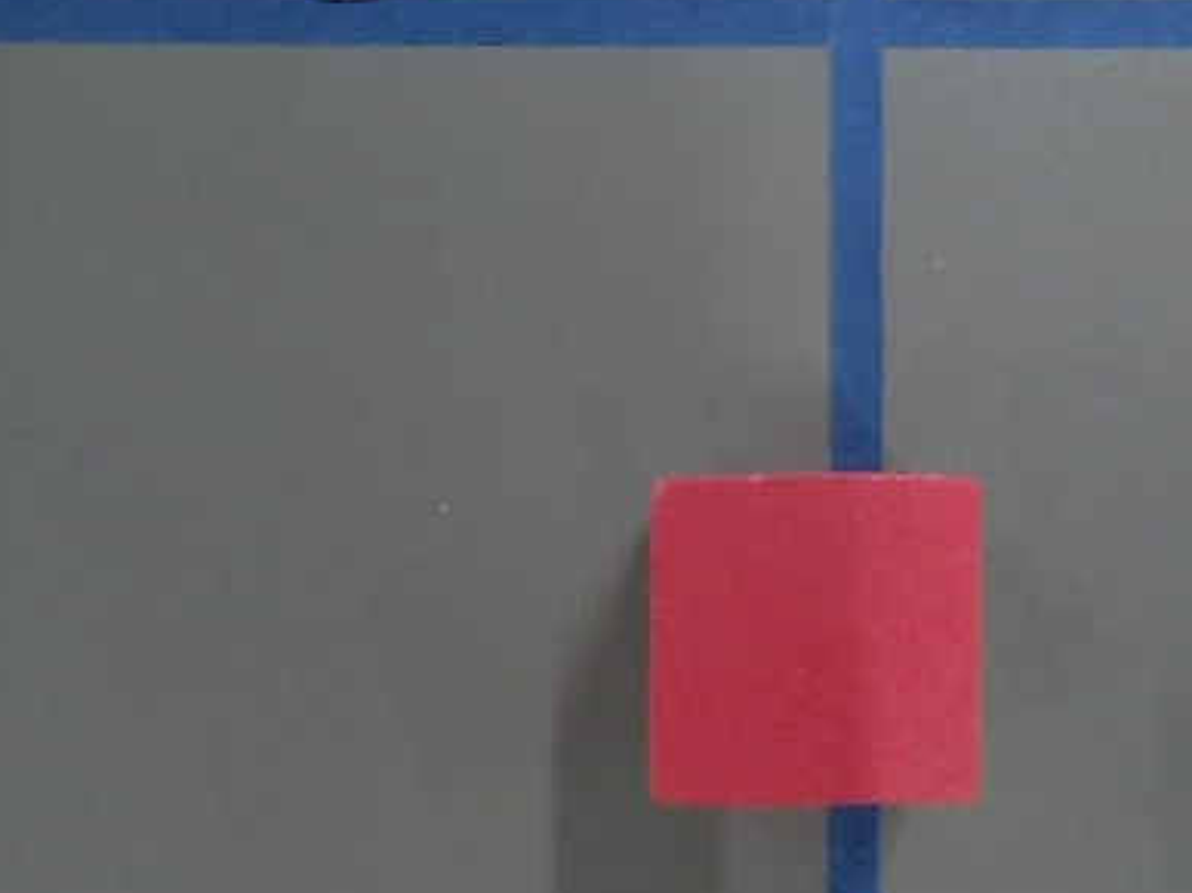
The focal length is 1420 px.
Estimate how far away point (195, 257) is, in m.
0.264
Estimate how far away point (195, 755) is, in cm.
26.1
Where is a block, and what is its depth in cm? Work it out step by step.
Position in the image: (817, 598)
Edge pixels: (651, 640), (981, 640)
Span in the image = 981 - 651 = 330 px
Physical span: about 5.0 cm
Distance from the camera = focal length * physical span / span in the image = 1420 * 5.0 / 330 = 21.5 cm
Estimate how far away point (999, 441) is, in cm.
26.5
